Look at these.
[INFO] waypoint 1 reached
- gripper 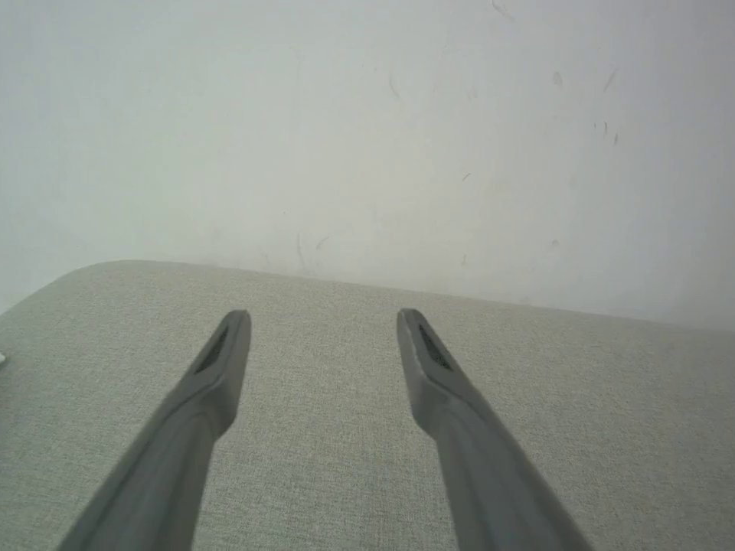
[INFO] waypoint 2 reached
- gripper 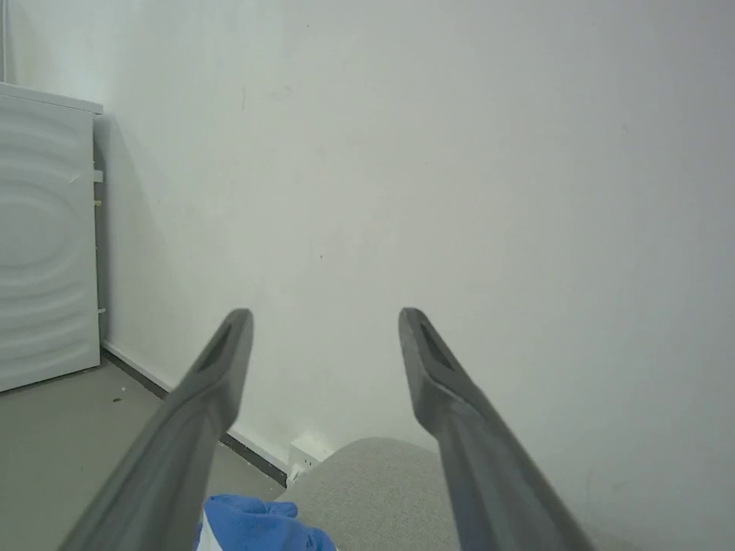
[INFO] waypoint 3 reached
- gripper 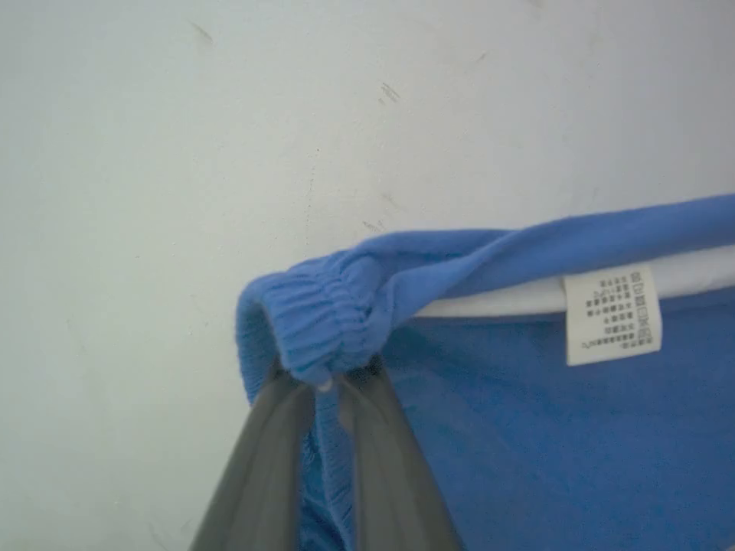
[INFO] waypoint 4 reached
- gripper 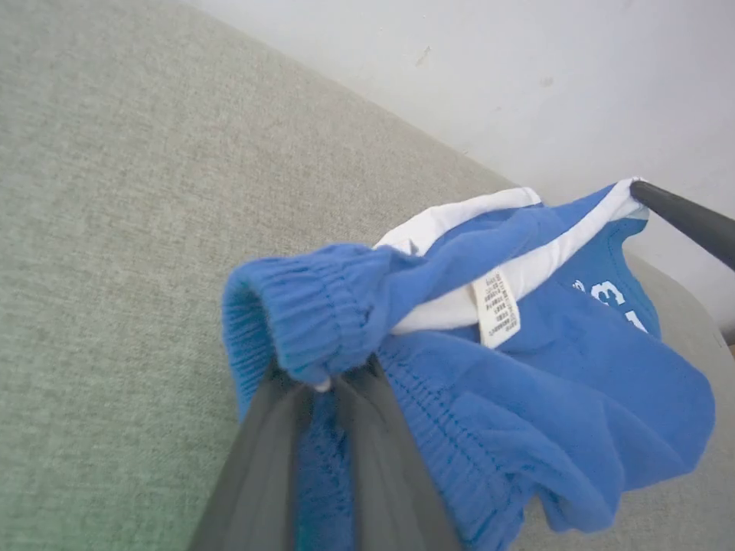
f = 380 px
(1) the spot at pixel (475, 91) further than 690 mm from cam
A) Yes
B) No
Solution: B
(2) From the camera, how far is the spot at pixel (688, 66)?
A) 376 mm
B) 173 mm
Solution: A
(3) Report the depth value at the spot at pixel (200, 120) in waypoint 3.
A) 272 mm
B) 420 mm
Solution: A
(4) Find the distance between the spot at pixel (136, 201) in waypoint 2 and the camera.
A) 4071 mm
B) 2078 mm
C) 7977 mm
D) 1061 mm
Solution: D
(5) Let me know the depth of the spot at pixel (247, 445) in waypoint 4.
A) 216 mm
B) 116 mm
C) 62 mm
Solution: C
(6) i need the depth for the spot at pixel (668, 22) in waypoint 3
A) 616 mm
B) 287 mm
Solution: B
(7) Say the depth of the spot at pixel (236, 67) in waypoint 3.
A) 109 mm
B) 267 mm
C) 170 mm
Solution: B
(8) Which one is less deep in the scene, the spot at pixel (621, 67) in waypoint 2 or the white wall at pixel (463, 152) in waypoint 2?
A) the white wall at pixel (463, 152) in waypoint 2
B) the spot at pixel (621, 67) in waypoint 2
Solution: B
